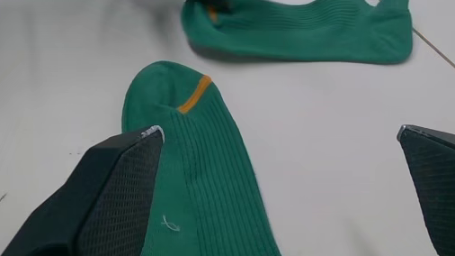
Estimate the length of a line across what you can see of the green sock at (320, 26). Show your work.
Actual size ~ 21.1 cm
Edges: (182, 24), (411, 28)
Size in pixels = sqrt((411 - 182)**2 + (28 - 24)**2) = 229 px
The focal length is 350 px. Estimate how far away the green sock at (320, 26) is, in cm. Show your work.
Distance from the camera = focal length * actual size / size in pixels = 350 * 21.1 / 229 = 32.2 cm
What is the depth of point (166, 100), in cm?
23.6
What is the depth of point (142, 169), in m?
0.086
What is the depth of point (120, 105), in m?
0.241
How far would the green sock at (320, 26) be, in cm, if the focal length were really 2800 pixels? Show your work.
Distance from the camera = focal length * actual size / size in pixels = 2800 * 21.1 / 229 = 258.0 cm
